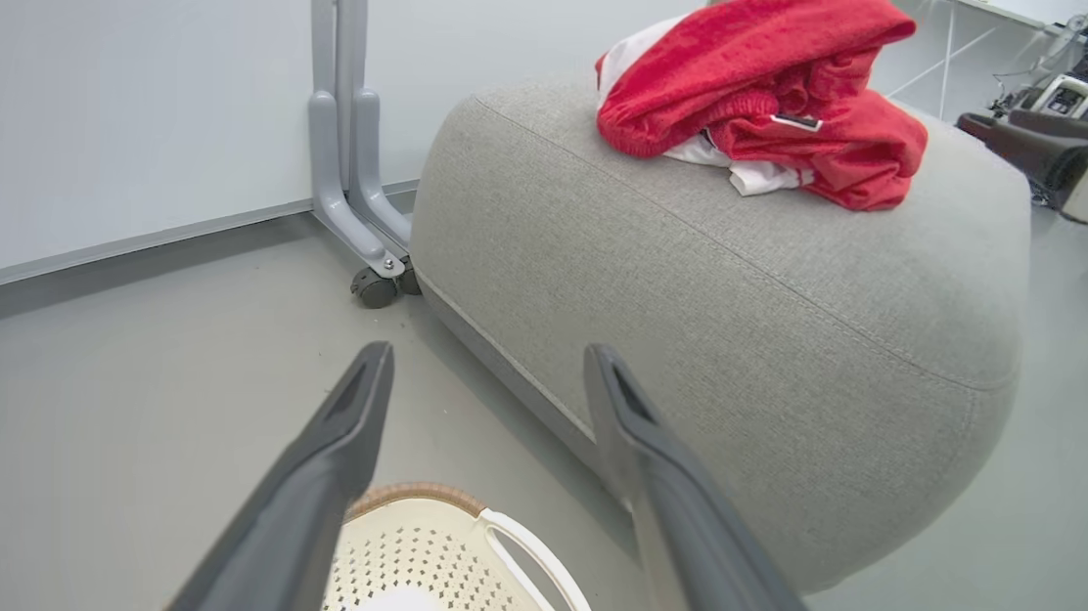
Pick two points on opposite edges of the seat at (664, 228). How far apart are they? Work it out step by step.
Real span ~ 50.3 cm
Edge pixels: (460, 104), (1000, 434)
Span in pixels = sqrt((1000 - 460)**2 + (434 - 104)**2) = 633 px
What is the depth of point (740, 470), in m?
0.36
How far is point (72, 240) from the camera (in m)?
0.54
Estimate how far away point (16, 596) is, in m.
0.37
